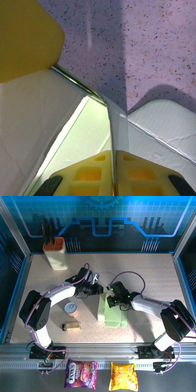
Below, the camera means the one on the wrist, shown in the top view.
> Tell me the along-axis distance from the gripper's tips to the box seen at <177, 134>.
Around 0.049 meters to go.
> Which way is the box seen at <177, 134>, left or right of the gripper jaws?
Right!
